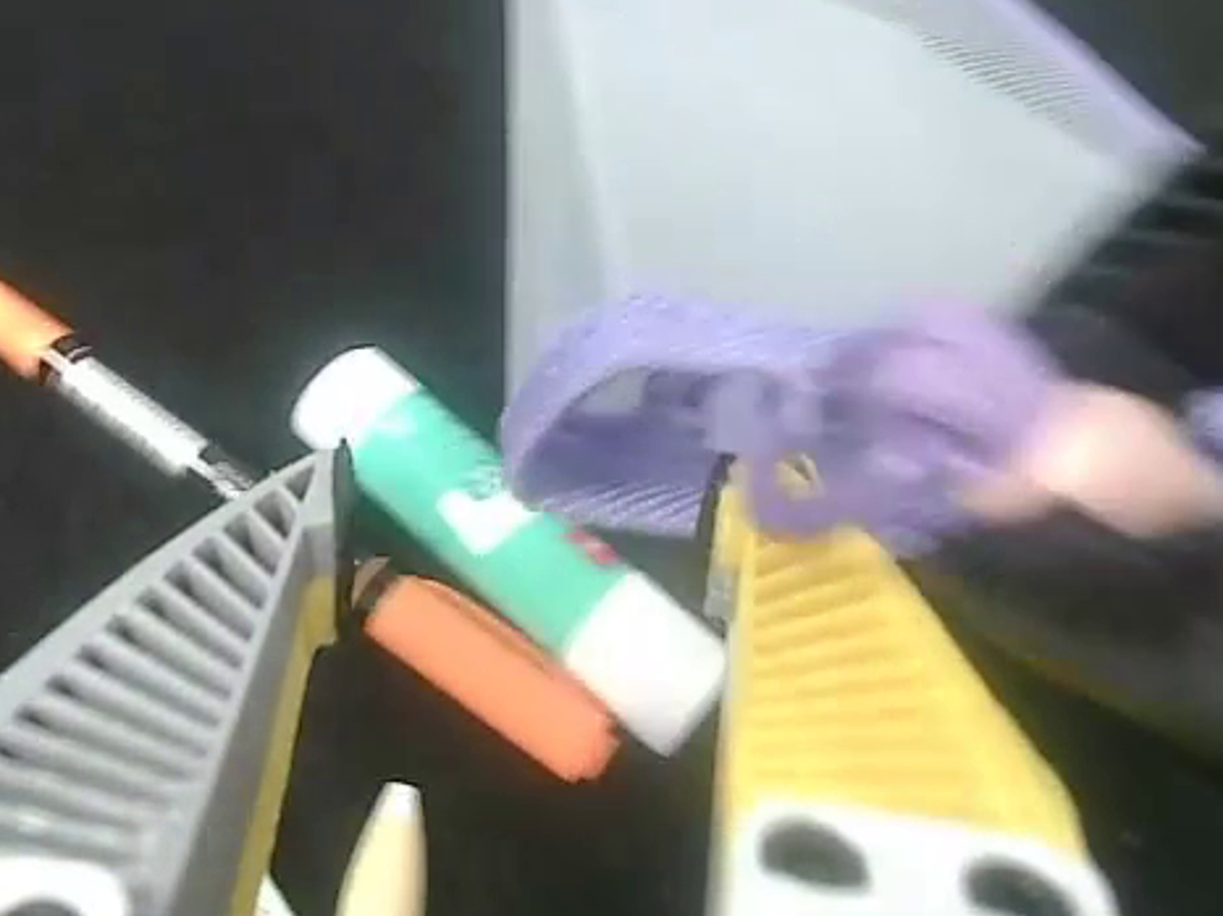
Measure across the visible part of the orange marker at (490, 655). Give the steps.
Physical span ≈ 1.4 cm
Opposite edges: (456, 701), (510, 630)
Apparent span = √((510 - 456)² + (701 - 630)²) = 89 px
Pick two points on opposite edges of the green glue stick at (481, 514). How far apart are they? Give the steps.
Physical span ≈ 8.8 cm
Opposite edges: (321, 373), (707, 713)
Apparent span = √((707 - 321)² + (713 - 373)²) = 514 px
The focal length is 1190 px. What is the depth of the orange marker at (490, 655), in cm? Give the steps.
Distance from the camera = focal length · physical span / apparent span = 1190 · 1.4 / 89 = 18.7 cm
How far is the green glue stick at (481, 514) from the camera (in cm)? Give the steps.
Distance from the camera = focal length · physical span / apparent span = 1190 · 8.8 / 514 = 20.4 cm
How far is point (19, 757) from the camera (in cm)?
8.6
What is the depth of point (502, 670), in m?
0.194
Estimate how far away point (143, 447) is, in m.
0.219
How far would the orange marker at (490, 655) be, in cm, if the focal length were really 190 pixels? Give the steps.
Distance from the camera = focal length · physical span / apparent span = 190 · 1.4 / 89 = 3.0 cm
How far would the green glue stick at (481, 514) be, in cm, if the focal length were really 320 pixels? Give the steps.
Distance from the camera = focal length · physical span / apparent span = 320 · 8.8 / 514 = 5.5 cm
